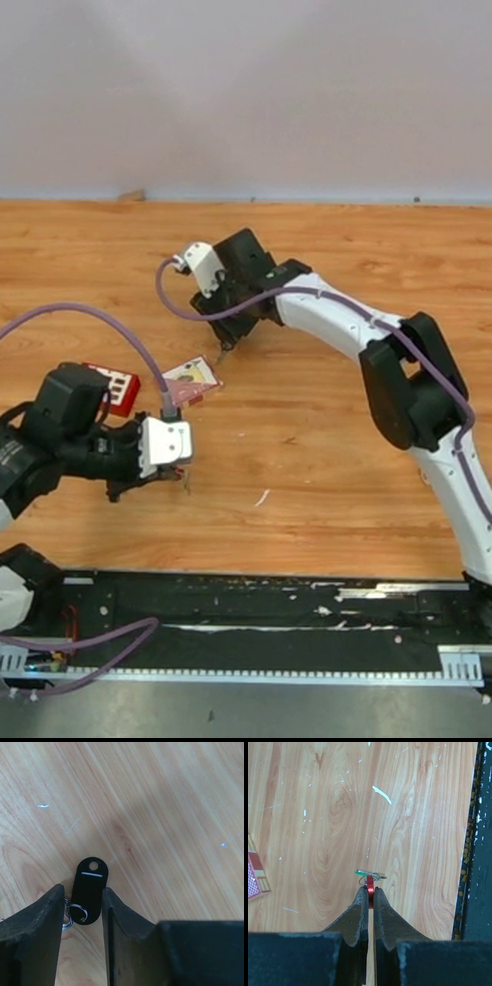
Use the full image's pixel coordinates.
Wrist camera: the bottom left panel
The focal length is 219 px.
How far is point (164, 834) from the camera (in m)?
0.147
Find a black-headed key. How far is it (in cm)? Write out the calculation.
Location: (90, 888)
Edge pixels: (81, 925), (95, 857)
Apparent span = √((95 − 81)² + (925 − 857)²) = 69 px
Real span ≈ 4.9 cm
Depth = focal length × real span / apparent span = 219 × 4.9 / 69 = 15.6 cm
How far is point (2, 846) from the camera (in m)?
0.144
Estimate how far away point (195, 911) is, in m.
0.160
